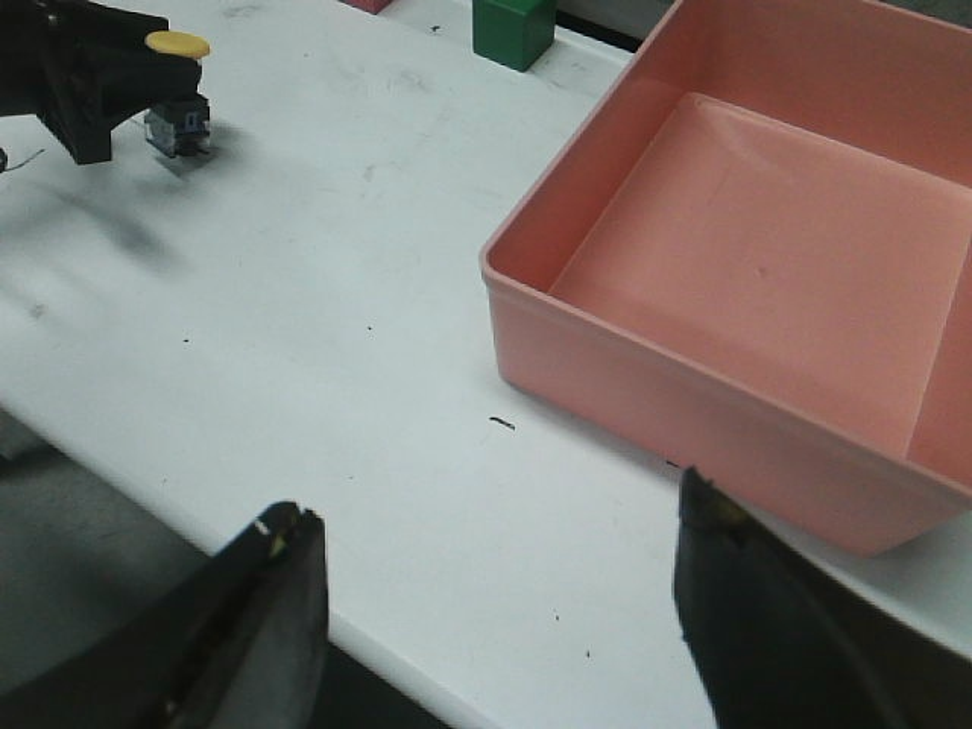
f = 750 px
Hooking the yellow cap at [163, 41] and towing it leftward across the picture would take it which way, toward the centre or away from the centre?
away from the centre
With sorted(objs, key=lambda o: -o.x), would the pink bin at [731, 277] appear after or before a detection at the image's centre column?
before
